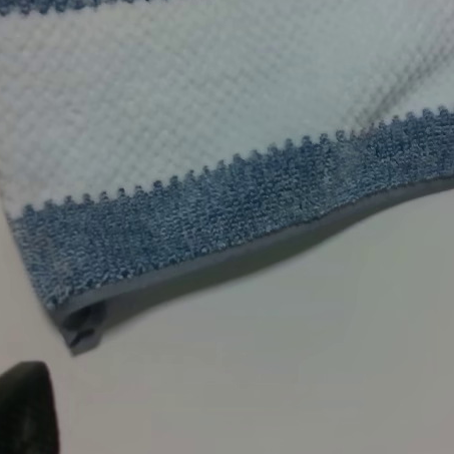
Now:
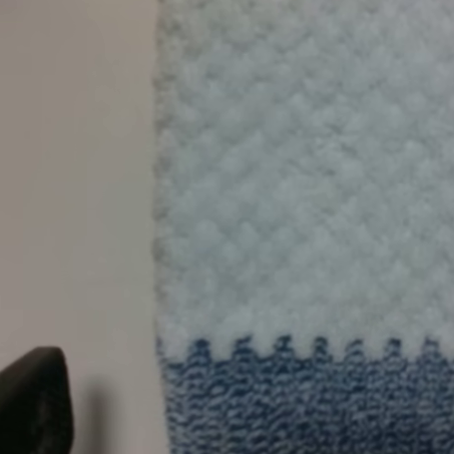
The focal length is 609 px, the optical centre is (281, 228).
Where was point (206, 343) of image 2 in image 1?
[30, 205]
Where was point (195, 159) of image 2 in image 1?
[6, 127]
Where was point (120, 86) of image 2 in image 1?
out of view
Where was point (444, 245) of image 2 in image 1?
[130, 143]
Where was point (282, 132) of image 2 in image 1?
[44, 108]
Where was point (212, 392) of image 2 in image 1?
[38, 224]
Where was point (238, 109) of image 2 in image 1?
[20, 102]
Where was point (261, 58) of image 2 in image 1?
[26, 78]
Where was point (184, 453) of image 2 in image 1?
[32, 260]
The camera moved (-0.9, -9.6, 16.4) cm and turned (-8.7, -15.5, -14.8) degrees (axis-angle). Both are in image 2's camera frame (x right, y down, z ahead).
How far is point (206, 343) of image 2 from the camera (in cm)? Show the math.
Match in image 1: (30, 205)
Lens distortion: small
With the camera's turn undone = (30, 205) rotated by (8.7, 15.5, 14.8) degrees = (227, 76)
Disparity in y = 76 − 343 = -267 px
Pixels from centre = 76 − 228 = -152 px
Depth = (focal length × move down − pixels from centre × move ahead) / disparity = (609 × (-9.6) − (-152) × 16.4) / (-267) = (-5846.4 − (-2492.8)) / (-267) = -3353.6 / (-267) = 12.6 cm
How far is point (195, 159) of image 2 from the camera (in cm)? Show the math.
Match in image 1: (6, 127)
Lens distortion: small
With the camera's turn undone = (6, 127) rotated by (8.7, 15.5, 14.8) degrees = (222, -5)
Disparity in y = -5 − 159 = -164 px
Pixels from centre = -5 − 228 = -233 px
Depth = (focal length × move down − pixels from centre × move ahead) / disparity = (609 × (-9.6) − (-233) × 16.4) / (-164) = (-5846.4 − (-3821.2)) / (-164) = -2025.2 / (-164) = 12.3 cm
